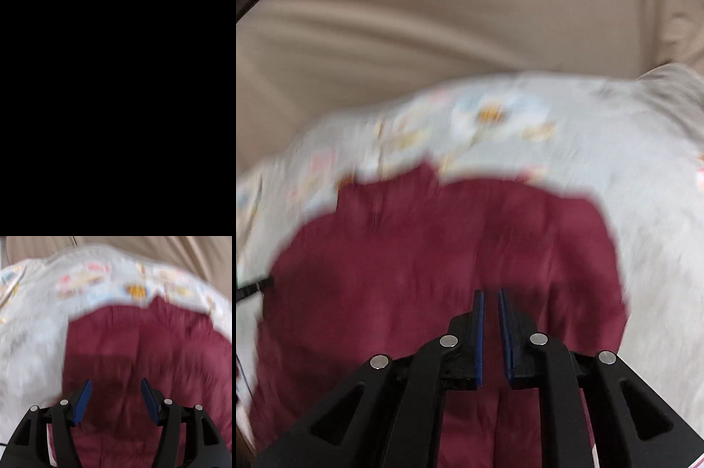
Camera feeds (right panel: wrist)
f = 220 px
### Between point (524, 63) and point (587, 321), which is nearer the lens?
(a) point (587, 321)
(b) point (524, 63)
(a) point (587, 321)

### What's the depth to point (561, 174)?
(a) 9.4 in
(b) 20.1 in
(c) 42.8 in
(a) 9.4 in

### How far does the camera sit from point (547, 171)?
(a) 15.8 in
(b) 9.8 in
(b) 9.8 in

### In this photo, does point (575, 107) lie less than 5 in from the point the shot was taken from?
(a) Yes
(b) No
(b) No

### What's the distance to point (583, 315) from the camera position?
(a) 1.2 in
(b) 2.6 in
(c) 5.6 in
(d) 0.5 in
(c) 5.6 in

### depth of point (460, 62)
(a) 26.5 in
(b) 47.5 in
(c) 14.8 in
(d) 85.2 in
(c) 14.8 in

### Estimate the real-world distance between point (524, 63) and point (583, 315).
(a) 19.6 in
(b) 4.6 in
(c) 9.5 in
(d) 2.2 in
(a) 19.6 in

